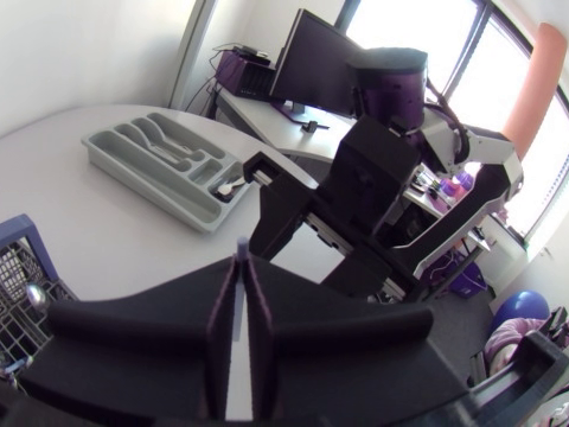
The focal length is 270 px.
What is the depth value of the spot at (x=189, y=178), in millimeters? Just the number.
547

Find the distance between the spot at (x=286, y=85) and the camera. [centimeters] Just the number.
116.7

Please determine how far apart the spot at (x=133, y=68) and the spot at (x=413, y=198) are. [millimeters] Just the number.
1463

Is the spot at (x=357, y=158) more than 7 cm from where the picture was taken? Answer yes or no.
yes

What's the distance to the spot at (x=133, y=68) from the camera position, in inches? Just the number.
31.8

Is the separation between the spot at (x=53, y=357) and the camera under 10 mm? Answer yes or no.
no

